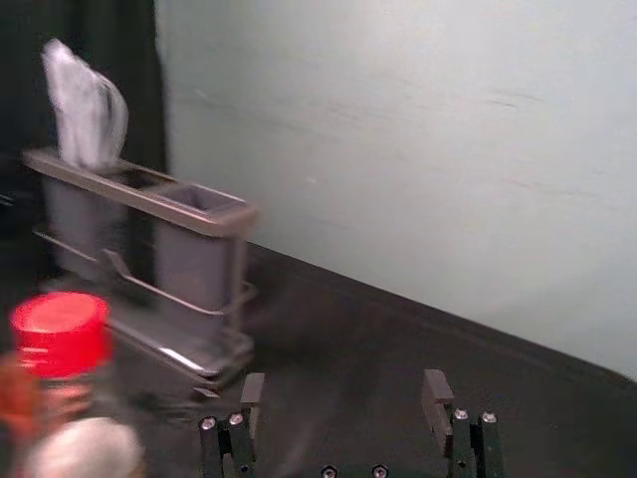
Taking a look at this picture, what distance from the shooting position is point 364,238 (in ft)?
2.897

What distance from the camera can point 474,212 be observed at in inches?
29.65

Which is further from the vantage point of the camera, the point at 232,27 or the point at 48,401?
the point at 232,27

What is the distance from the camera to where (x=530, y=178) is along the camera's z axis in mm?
685

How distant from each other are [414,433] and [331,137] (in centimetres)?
62.8

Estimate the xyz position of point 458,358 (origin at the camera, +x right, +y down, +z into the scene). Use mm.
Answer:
(159, 135, 442)

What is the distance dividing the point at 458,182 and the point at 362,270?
0.294m

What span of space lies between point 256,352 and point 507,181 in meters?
0.549

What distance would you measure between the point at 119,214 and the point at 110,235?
2.4 cm

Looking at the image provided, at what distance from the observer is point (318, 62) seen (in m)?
0.797

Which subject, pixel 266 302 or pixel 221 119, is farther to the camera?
pixel 221 119

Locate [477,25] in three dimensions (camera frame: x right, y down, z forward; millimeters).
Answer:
(268, -361, 653)

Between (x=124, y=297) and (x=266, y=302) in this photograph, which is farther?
(x=266, y=302)

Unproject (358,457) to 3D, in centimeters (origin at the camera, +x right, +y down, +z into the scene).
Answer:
(3.4, 18.3, 32.7)

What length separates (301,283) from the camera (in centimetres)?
54.3

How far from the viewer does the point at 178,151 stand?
41.34 inches

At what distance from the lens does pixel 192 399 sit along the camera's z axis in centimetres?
34.5

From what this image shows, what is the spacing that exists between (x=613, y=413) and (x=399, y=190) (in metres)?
0.515

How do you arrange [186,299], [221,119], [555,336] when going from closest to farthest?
[186,299]
[555,336]
[221,119]

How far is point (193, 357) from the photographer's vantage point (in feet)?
1.209

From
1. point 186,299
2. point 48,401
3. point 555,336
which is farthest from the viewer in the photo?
point 555,336

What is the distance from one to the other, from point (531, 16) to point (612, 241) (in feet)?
1.283

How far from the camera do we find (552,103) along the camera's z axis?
63.2 cm
